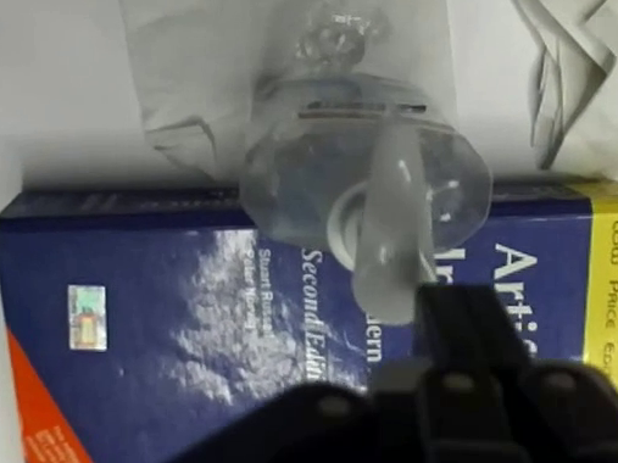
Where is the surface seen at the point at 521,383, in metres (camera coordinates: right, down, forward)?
(0.030, 0.022, 0.128)

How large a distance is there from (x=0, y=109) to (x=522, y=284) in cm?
20.7

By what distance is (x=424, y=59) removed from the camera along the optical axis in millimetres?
341

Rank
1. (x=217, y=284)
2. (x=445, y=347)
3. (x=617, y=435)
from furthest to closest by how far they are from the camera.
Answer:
(x=217, y=284) → (x=445, y=347) → (x=617, y=435)

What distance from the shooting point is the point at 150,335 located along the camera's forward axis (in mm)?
325

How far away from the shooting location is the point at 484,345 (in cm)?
14.1

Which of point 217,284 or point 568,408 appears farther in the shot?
point 217,284

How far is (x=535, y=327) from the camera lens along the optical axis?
1.077 feet

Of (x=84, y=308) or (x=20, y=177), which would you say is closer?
(x=84, y=308)

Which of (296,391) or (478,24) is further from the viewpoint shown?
(478,24)

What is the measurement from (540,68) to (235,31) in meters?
0.117

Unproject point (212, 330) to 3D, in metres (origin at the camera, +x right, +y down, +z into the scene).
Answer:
(-0.035, 0.036, 0.325)

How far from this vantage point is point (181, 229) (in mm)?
314

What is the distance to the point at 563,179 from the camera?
0.350 m

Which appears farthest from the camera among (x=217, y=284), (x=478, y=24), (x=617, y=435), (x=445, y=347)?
(x=478, y=24)

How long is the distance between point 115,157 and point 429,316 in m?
0.223

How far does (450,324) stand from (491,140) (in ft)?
0.714

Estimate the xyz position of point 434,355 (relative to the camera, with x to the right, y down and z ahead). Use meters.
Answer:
(0.020, 0.020, 0.143)

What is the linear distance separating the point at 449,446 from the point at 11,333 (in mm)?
252

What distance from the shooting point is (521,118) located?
1.150 ft

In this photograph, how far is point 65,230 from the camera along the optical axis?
0.313m

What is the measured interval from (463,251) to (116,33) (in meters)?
0.152

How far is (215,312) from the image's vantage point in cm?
32.3
